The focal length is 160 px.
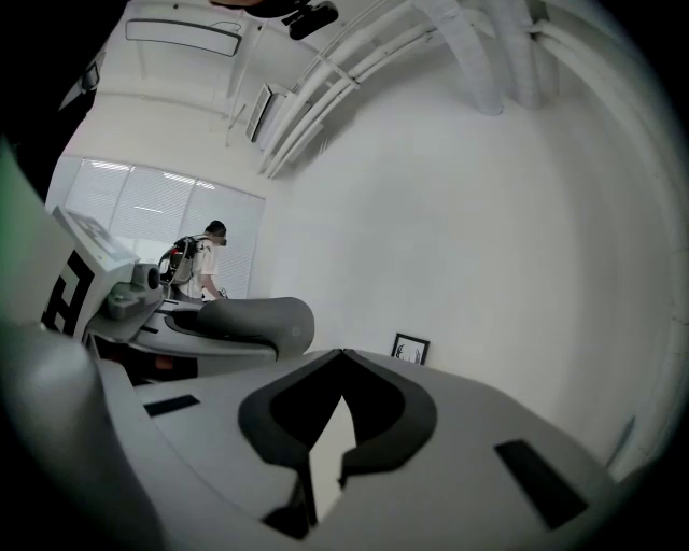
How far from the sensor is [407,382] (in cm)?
6.4

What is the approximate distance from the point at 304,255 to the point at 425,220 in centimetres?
114.6

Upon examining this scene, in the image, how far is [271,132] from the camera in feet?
4.886

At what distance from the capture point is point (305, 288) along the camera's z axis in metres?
1.411

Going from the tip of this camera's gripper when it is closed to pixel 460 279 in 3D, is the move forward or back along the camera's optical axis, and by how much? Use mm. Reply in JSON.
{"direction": "forward", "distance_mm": 421}

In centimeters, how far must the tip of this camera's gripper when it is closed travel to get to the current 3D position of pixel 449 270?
61.3

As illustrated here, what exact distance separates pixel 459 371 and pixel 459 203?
64.7 cm

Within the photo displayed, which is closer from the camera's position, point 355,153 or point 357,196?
point 357,196

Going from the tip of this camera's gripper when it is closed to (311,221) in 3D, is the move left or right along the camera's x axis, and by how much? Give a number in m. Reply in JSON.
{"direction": "left", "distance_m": 0.325}

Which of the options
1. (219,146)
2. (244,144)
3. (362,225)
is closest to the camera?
(362,225)

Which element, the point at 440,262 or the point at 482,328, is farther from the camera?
the point at 440,262

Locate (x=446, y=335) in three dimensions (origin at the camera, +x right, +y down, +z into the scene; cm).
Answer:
(37.8, 23.7, 53.2)

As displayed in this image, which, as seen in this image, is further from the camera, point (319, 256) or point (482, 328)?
point (319, 256)

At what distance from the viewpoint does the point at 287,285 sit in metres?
1.727

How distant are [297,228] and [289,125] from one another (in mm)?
1177

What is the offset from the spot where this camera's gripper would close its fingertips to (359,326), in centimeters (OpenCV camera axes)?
(8.0, 24.8, 76.2)

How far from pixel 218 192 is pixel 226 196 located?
145 millimetres

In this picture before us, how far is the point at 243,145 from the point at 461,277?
3.288m

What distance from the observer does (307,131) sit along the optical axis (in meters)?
1.420

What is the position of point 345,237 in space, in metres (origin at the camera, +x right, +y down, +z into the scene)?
(-0.005, -0.238, 1.085)

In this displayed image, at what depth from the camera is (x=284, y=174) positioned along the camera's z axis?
8.070 feet

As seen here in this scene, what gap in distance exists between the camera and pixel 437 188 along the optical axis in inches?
24.72

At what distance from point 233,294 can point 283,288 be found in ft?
3.033

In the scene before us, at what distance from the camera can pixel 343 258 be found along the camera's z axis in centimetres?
105.6

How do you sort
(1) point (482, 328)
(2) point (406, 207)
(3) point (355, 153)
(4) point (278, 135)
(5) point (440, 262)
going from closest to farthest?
(1) point (482, 328)
(5) point (440, 262)
(2) point (406, 207)
(3) point (355, 153)
(4) point (278, 135)

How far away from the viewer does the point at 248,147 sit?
6.676 feet

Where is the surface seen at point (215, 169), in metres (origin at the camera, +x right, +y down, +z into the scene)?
(-1.930, -1.530, 1.784)
